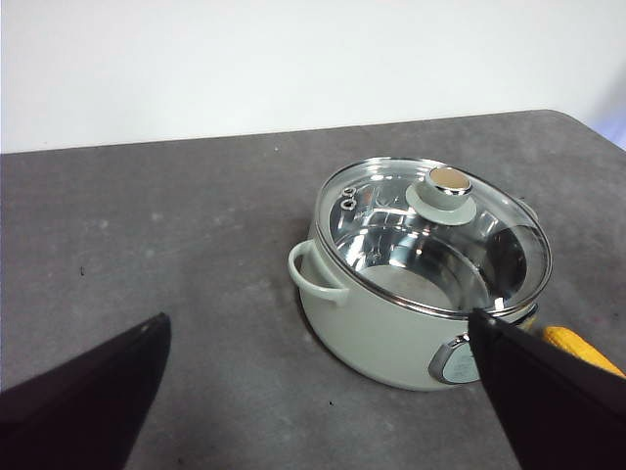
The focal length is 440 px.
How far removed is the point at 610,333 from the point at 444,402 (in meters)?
0.263

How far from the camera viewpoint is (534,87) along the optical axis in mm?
1012

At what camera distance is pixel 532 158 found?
0.877 metres

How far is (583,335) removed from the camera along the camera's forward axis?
554 mm

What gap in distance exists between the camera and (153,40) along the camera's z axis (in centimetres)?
65.3

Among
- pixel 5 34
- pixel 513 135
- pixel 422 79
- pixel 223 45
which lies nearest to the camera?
pixel 5 34

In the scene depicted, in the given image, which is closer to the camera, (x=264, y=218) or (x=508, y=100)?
(x=264, y=218)

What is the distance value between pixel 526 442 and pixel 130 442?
7.4 centimetres

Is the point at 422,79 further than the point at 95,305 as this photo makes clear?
Yes

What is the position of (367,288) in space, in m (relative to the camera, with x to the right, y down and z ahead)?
(0.040, 0.045, 0.383)

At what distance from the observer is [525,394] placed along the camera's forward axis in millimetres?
84

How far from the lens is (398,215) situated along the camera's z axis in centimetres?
51.8

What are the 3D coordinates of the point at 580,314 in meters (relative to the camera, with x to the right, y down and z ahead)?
(0.337, 0.103, 0.579)

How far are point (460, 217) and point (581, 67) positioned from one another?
2.805 ft

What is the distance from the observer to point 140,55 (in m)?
0.661

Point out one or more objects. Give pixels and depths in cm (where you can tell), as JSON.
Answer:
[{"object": "pot", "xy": [390, 329], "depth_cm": 39.2}, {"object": "corn", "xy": [581, 348]}]

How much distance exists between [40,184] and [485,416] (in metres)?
0.697

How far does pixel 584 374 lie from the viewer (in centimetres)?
7.8
